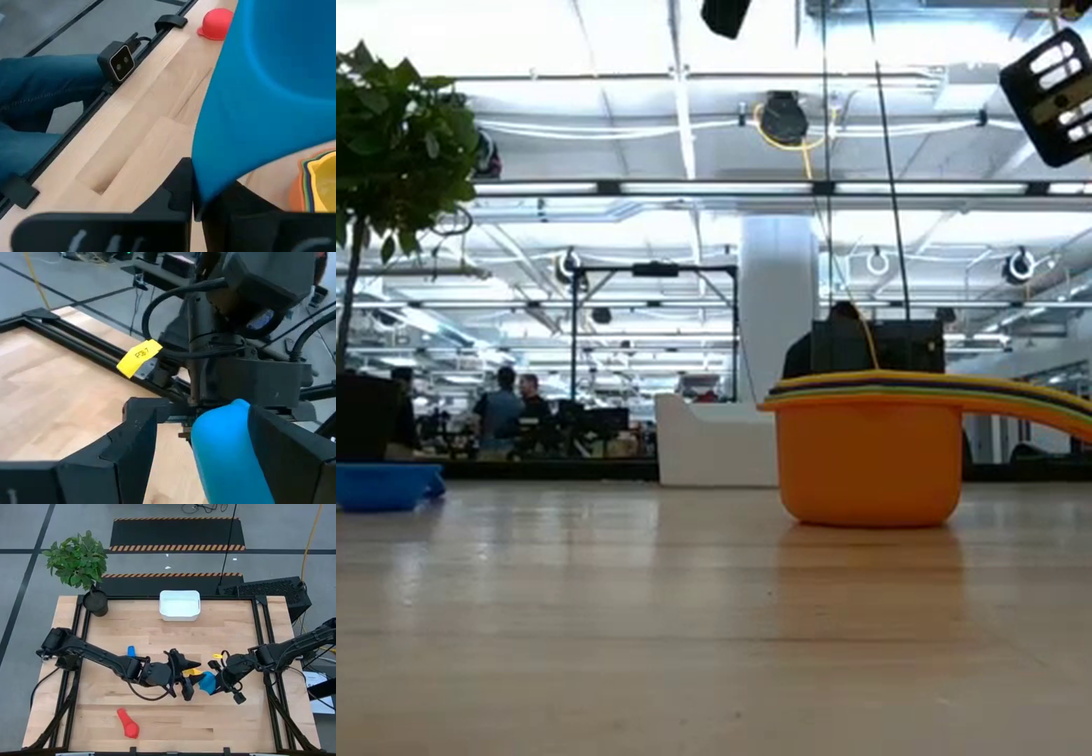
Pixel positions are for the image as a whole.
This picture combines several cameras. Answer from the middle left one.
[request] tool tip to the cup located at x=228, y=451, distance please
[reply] 0.8 inches
